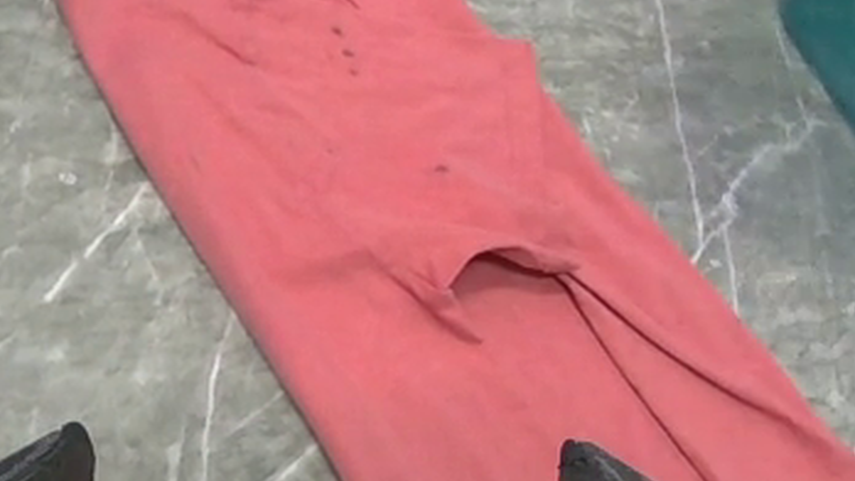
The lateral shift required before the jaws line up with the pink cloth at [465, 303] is 0.06m to the right.
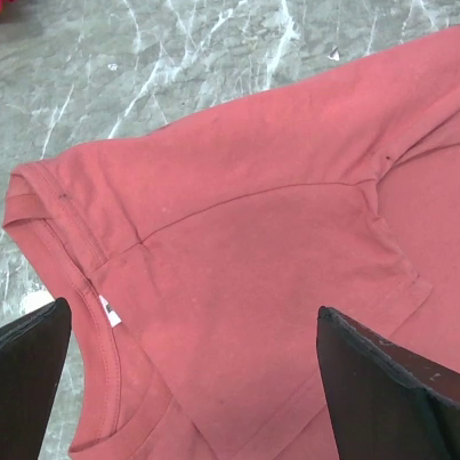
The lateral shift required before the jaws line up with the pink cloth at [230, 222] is 0.02m to the right.
